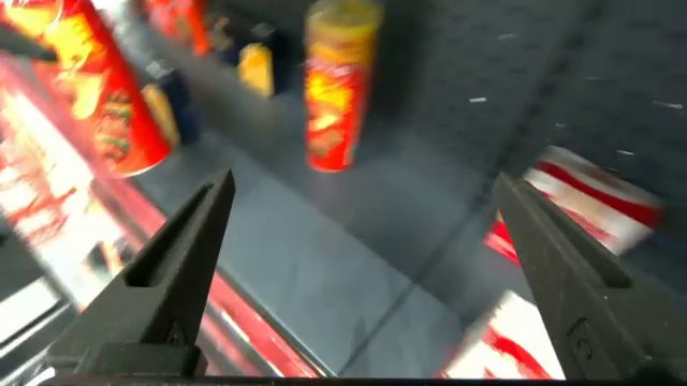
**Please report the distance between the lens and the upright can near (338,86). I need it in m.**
0.390

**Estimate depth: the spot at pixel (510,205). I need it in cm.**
11.4

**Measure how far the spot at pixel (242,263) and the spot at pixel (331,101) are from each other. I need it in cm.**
21.0

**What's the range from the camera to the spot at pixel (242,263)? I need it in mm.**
389

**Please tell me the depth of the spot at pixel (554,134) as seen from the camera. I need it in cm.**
35.2

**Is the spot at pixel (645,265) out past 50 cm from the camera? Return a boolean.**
False

